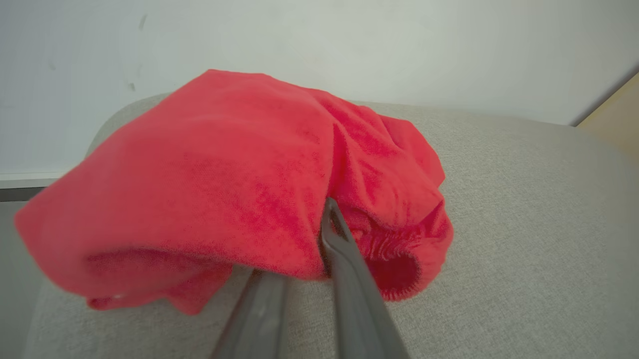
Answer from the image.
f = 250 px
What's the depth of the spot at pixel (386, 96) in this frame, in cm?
44.9
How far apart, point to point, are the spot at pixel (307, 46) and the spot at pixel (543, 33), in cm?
41.5
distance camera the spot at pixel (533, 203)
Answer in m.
0.193
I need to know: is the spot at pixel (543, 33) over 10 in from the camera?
yes
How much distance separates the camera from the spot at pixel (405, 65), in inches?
16.1
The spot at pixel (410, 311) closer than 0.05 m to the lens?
no
